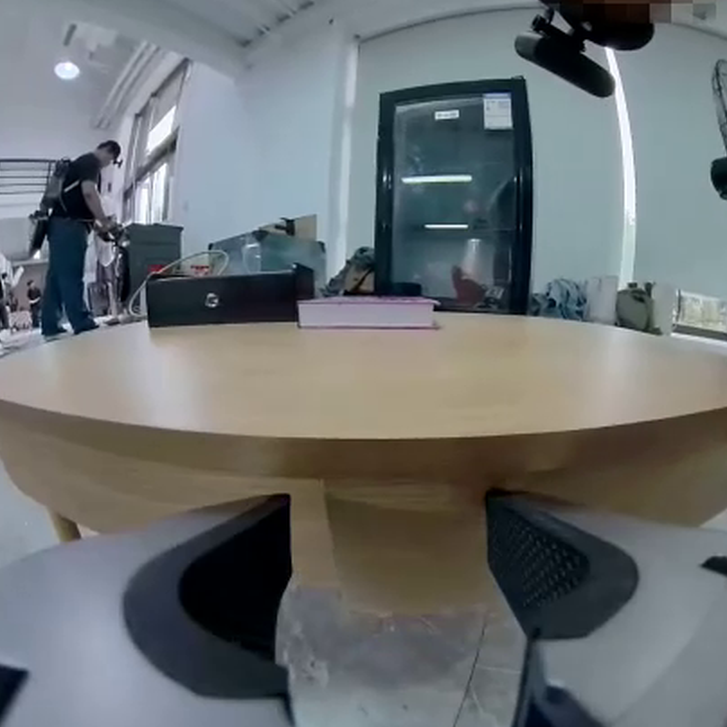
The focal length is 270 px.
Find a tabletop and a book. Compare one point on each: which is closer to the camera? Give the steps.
Tabletop: pixel (369, 385), depth: about 12.1 cm
Book: pixel (366, 314), depth: about 29.9 cm
Depths: 12.1 < 29.9
Closer to the camera: tabletop
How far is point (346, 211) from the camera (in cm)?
171.8
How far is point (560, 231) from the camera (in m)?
1.320
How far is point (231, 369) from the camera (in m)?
0.138
